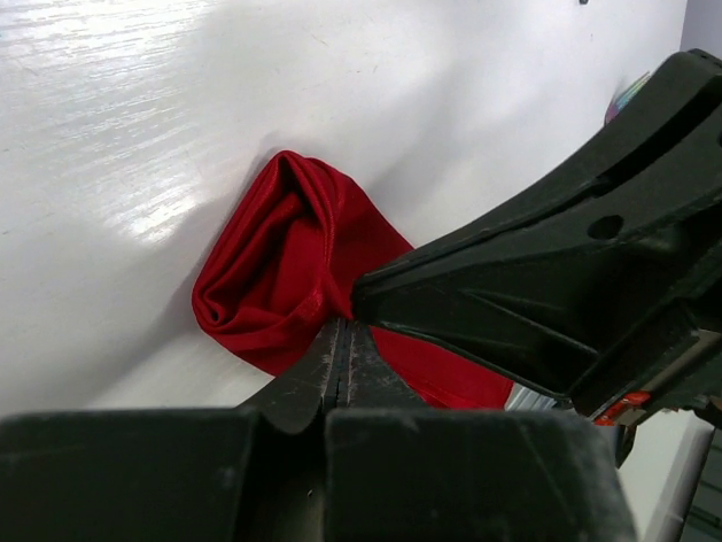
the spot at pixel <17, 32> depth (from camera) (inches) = 4.2
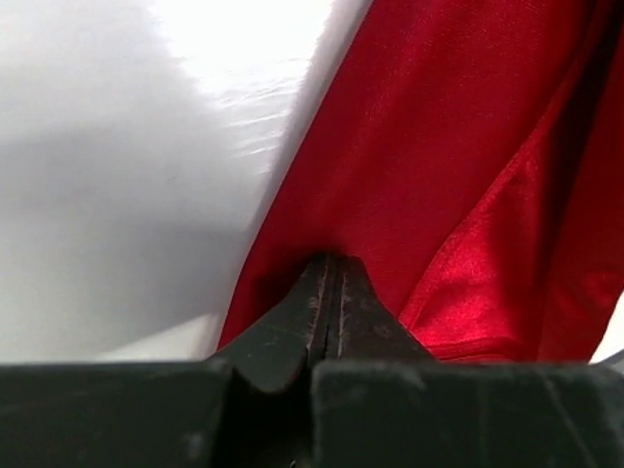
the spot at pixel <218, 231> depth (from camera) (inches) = 5.1
